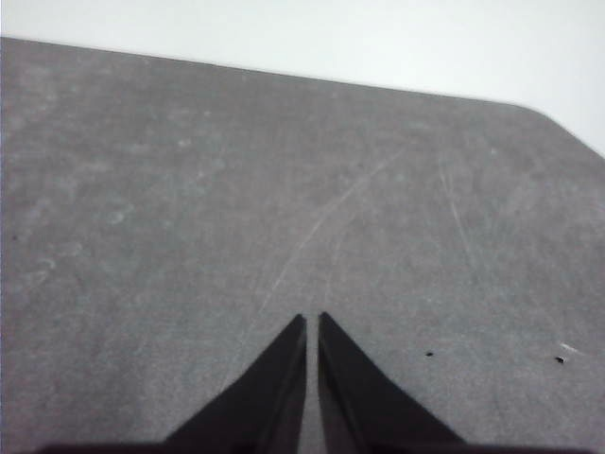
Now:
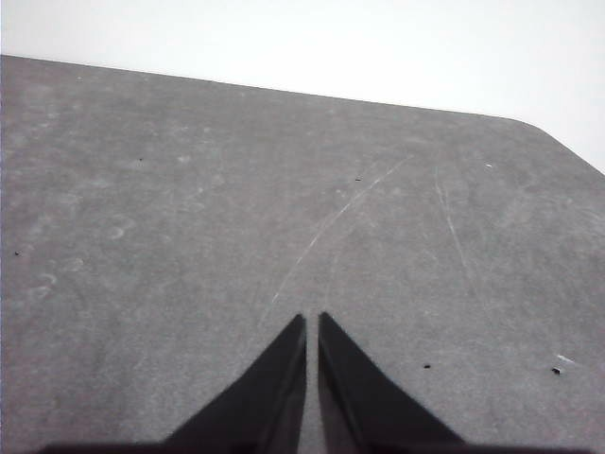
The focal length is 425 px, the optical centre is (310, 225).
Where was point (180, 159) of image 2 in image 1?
[180, 143]
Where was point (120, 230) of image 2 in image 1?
[120, 214]
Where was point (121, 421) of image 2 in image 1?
[121, 406]
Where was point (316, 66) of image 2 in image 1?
[319, 49]
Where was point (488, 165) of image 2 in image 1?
[493, 151]
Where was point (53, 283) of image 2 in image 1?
[52, 267]
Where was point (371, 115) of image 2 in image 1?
[374, 100]
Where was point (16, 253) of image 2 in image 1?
[14, 238]
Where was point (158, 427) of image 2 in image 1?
[158, 413]
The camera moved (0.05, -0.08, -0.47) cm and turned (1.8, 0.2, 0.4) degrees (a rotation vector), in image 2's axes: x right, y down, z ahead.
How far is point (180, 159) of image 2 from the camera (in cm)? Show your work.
Same point in image 1: (180, 143)
Lens distortion: small
Corrected for the turn = (180, 143) rotated by (-1.8, -0.2, -0.4) degrees = (179, 158)
Shift in x = 179 − 180 = -1 px, too small to triangulate
Estimated depth ≈ 43.9 cm
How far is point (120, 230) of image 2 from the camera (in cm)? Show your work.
Same point in image 1: (120, 214)
Lens distortion: small
Corrected for the turn = (120, 214) rotated by (-1.8, -0.2, -0.4) degrees = (118, 229)
Shift in x = 118 − 120 = -2 px, too small to triangulate
Estimated depth ≈ 32.8 cm
